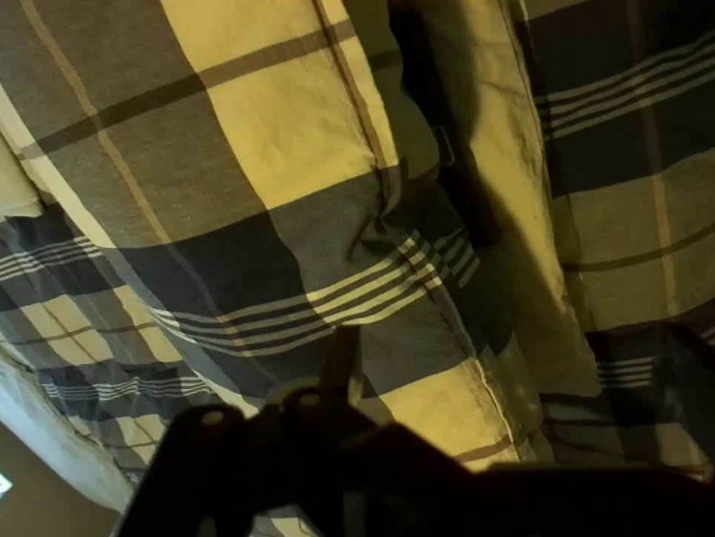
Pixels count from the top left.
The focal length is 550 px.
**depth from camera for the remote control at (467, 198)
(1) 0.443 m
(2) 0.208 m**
1

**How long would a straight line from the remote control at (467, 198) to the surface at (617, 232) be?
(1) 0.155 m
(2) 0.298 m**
1

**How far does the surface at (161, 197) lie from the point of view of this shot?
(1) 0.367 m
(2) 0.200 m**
1

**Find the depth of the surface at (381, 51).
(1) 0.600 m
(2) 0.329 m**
2

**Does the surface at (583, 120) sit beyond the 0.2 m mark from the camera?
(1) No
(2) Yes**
2

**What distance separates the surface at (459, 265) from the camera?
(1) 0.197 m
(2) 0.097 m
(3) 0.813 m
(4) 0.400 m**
4

